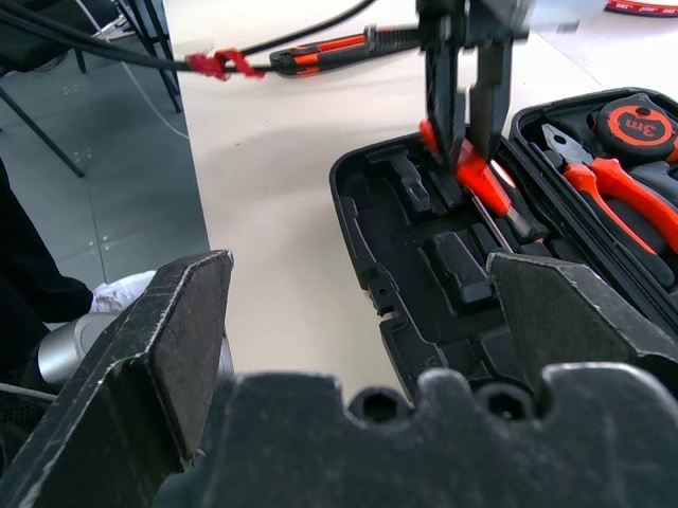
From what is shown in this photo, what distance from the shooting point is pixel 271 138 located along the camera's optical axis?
362 millimetres

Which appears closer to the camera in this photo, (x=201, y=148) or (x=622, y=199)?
(x=622, y=199)

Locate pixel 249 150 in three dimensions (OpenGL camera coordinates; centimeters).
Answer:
(-7.2, 8.7, -35.6)

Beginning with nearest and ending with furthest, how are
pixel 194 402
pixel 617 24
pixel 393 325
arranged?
pixel 194 402, pixel 393 325, pixel 617 24

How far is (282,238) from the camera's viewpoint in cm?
29.6

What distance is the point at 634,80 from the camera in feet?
1.130

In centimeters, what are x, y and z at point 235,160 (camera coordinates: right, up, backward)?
(-8.3, 7.8, -35.2)

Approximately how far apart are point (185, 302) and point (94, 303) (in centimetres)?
112.7

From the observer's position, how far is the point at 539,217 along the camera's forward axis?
27.1 cm

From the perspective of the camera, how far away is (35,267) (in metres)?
0.858

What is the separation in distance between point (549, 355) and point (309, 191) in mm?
261

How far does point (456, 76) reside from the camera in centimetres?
24.3

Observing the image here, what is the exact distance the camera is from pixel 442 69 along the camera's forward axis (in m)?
0.238

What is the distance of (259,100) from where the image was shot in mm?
395

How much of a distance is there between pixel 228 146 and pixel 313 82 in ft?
0.361

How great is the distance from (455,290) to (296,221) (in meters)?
0.124

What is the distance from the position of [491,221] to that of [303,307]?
132mm

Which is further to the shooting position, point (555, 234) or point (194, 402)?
point (555, 234)

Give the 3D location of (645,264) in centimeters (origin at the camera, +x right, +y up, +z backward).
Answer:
(17.3, -0.7, -23.0)

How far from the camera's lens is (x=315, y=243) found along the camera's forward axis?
0.290 metres

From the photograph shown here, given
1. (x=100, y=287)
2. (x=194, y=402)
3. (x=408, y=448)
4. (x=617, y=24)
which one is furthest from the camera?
(x=100, y=287)

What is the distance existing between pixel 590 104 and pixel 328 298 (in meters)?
0.254

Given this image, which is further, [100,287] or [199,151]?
[100,287]
